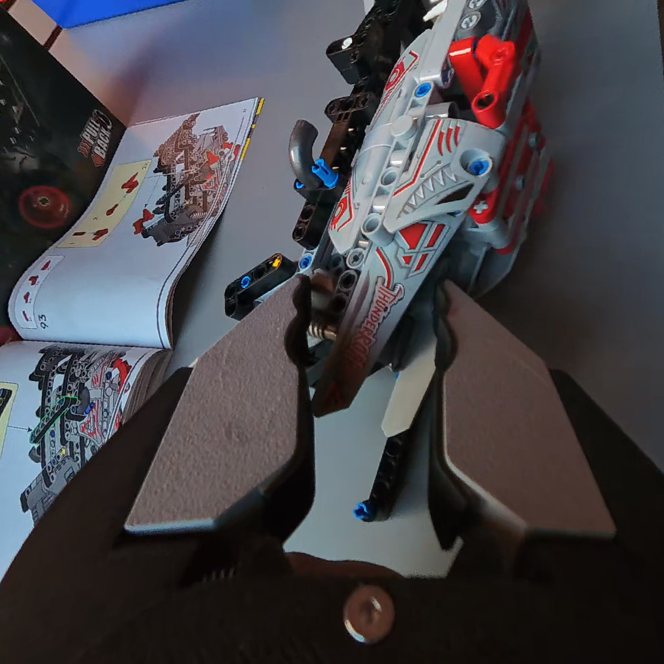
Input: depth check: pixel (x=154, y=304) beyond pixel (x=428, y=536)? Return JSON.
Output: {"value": true}
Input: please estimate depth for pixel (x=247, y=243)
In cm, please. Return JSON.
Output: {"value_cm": 25.1}
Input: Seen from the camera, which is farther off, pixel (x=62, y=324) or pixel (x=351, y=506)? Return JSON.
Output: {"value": "pixel (x=62, y=324)"}
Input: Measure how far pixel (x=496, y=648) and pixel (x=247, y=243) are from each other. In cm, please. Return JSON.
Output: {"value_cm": 23.3}
